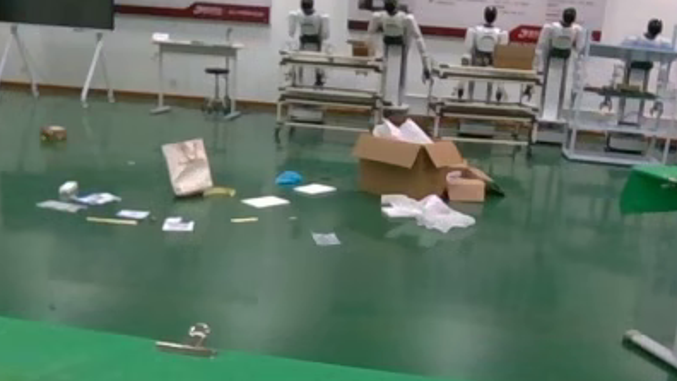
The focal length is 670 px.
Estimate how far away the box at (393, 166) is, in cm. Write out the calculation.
Actual span: about 59.5 cm
Endpoints: (360, 163), (446, 172)
Span in the image = sqrt((446 - 360)^2 + (172 - 163)^2) = 86 px
Depth = focal length * actual span / span in the image = 670 * 59.5 / 86 = 463.5 cm
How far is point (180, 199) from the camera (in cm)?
425.8
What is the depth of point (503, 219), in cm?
422.6
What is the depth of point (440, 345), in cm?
262.9
